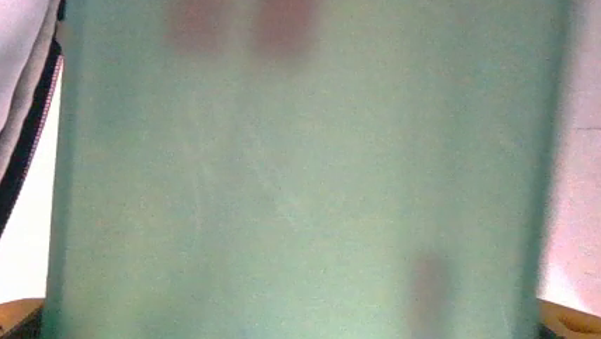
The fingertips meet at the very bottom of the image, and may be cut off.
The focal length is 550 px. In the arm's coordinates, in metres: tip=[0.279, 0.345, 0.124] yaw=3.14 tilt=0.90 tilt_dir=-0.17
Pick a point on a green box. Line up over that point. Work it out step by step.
Green box: pixel (304, 186)
Where the gripper would land: (276, 324)
Gap right in the image ≈ 0.012 m
Gap up in the image ≈ 0.031 m
Image right, in the arm's axes = (cos(yaw), sin(yaw)) = (cos(3.14), sin(3.14)) = (-1.000, 0.002)
Image up, in the arm's axes = (-sin(yaw), cos(yaw)) = (-0.002, -1.000)
Move = gap right × image right + gap up × image up = 0.012 × (-1.000, 0.002) + 0.031 × (-0.002, -1.000) = (-0.012, -0.031) m
Goal = tip + move = (0.279, 0.345) + (-0.012, -0.031) = (0.267, 0.314) m
Distance to move = √((-0.012)² + (-0.031)²) = 0.033 m
Lined up already (within 0.02 m)? 0.033 ≥ 0.02, so no
